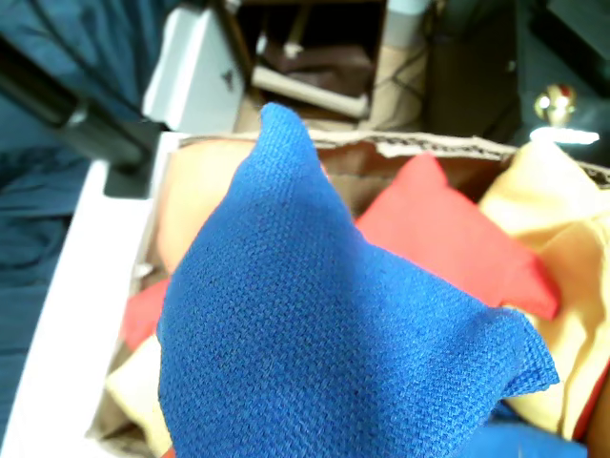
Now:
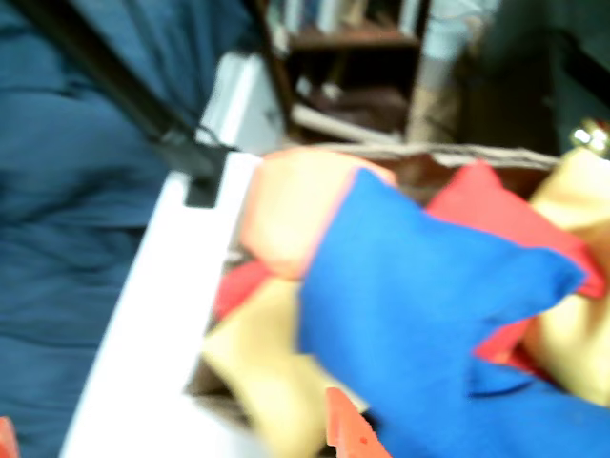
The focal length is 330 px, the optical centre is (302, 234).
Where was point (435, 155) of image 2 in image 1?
[378, 144]
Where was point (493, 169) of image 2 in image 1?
[441, 160]
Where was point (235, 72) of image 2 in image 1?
[186, 30]
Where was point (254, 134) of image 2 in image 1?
[211, 98]
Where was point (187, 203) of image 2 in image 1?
[109, 194]
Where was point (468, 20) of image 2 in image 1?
out of view
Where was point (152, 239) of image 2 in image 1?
[76, 234]
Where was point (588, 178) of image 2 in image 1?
[546, 175]
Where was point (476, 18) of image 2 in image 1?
out of view
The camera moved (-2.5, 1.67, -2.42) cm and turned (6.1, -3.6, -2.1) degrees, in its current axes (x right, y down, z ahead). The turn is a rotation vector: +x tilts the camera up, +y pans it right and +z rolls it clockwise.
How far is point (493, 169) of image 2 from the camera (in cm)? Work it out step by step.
Match in image 1: (441, 160)
Lens distortion: small
Corrected for the turn = (441, 160) rotated by (-6.1, 3.6, 2.1) degrees = (465, 200)
Shift in y = 200 - 169 = 31 px
Pixels from centre = 200 - 234 = -34 px
Depth = (focal length · move down - pixels from centre · move ahead) / shift = (330 · 1.67 - (-34) · (-2.42)) / 31 = (551.1 - 82.28) / 31 = 468.82 / 31 = 15.1 cm
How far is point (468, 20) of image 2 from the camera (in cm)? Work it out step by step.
Match in image 1: out of view, so can't triangulate
Depth ≈ 51.6 cm
